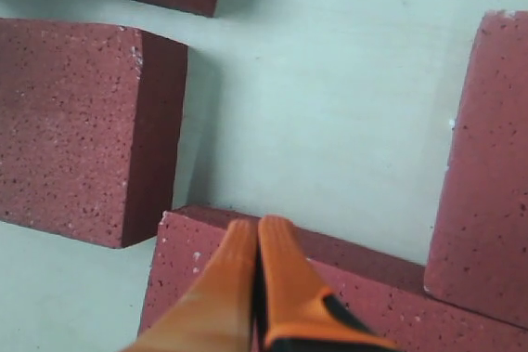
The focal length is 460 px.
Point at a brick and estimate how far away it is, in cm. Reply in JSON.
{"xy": [74, 104], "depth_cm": 25.2}
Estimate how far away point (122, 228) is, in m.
0.241
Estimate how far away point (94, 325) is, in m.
0.305
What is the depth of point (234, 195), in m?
0.272
